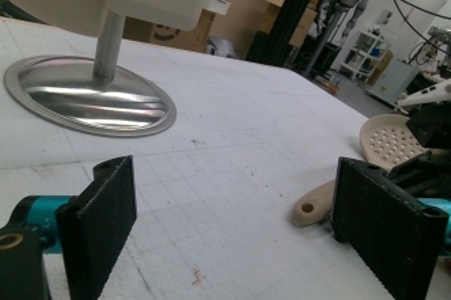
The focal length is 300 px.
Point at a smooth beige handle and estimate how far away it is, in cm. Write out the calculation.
Location: (313, 207)
Edge pixels: (307, 193), (324, 218)
Apparent span = √((324 − 307)² + (218 − 193)²) = 30 px
Physical span ≈ 2.2 cm
Depth = focal length × physical span ÷ apparent span = 300 × 2.2 ÷ 30 = 22.0 cm
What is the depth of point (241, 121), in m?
0.345
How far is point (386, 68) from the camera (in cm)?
389.5
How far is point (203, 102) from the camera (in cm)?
35.1
